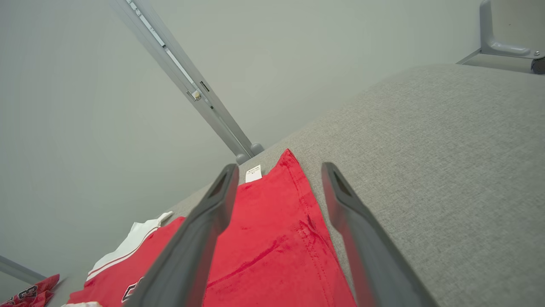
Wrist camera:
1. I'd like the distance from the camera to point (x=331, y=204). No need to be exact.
It's about 9 centimeters away.
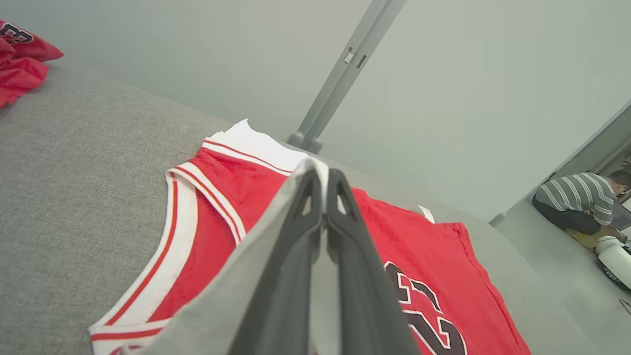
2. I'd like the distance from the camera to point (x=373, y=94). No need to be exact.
It's about 72 centimeters away.
